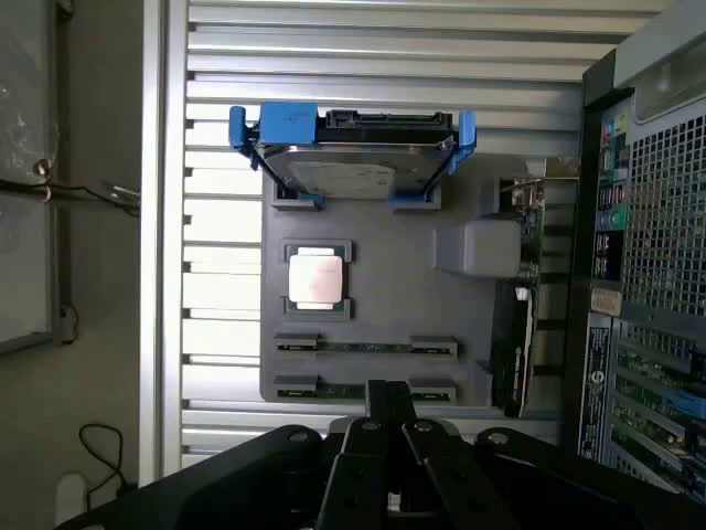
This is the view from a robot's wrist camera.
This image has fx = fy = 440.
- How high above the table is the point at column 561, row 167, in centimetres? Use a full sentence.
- The point at column 561, row 167 is 12.7 centimetres above the table.
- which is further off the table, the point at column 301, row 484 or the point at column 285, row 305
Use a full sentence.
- Of the point at column 301, row 484 and the point at column 285, row 305, the point at column 301, row 484 is higher.
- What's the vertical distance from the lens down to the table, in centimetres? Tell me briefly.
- The camera is 36.6 centimetres above the table.
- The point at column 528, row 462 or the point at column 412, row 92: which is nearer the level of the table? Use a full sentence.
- Of the point at column 528, row 462 and the point at column 412, row 92, the point at column 412, row 92 is lower.
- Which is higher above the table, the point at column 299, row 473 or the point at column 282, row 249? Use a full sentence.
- Of the point at column 299, row 473 and the point at column 282, row 249, the point at column 299, row 473 is higher.
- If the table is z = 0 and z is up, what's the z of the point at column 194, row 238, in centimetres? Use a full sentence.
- The point at column 194, row 238 is 0.0 centimetres above the table.
